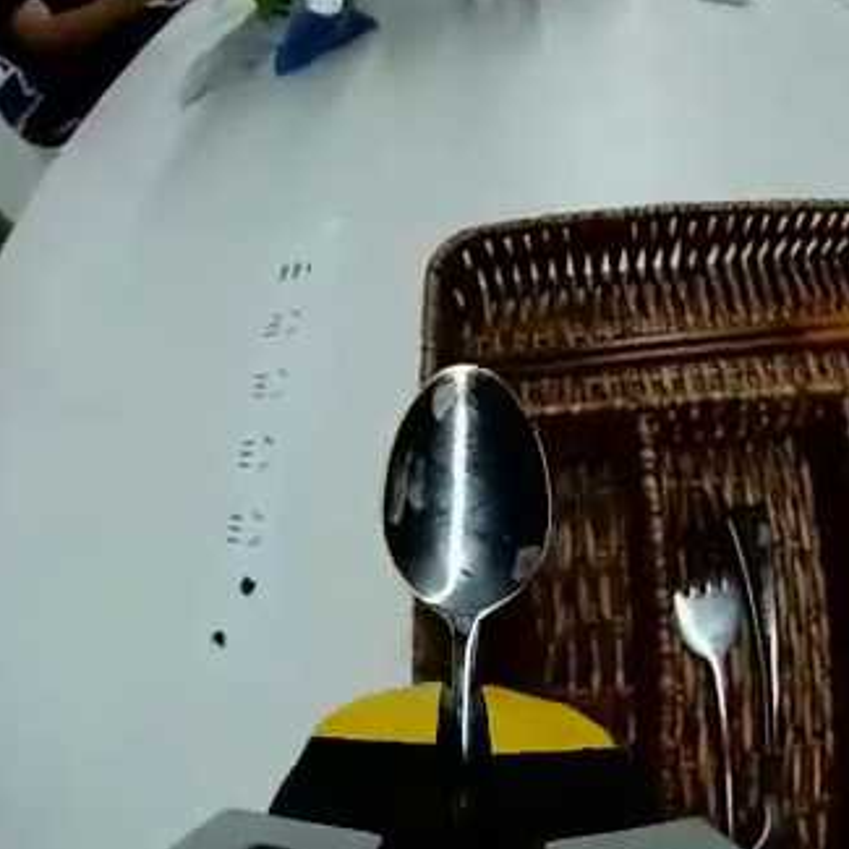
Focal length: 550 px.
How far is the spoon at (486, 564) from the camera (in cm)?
12.2
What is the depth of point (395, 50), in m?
0.45
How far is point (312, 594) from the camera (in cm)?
24.3
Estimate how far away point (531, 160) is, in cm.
32.9
